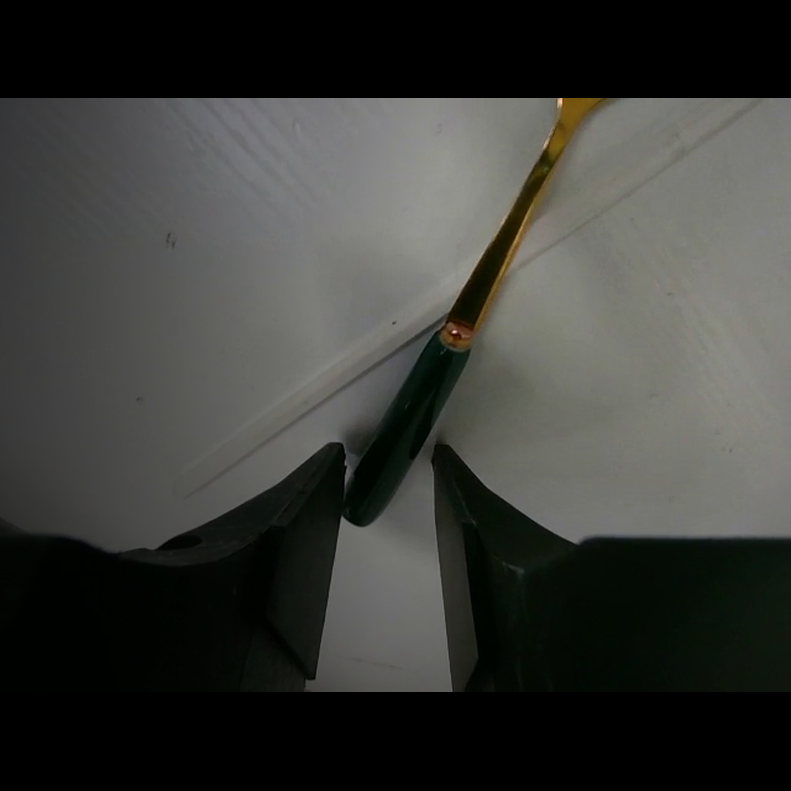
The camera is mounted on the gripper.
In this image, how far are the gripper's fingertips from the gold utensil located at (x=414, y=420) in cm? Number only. 2.3
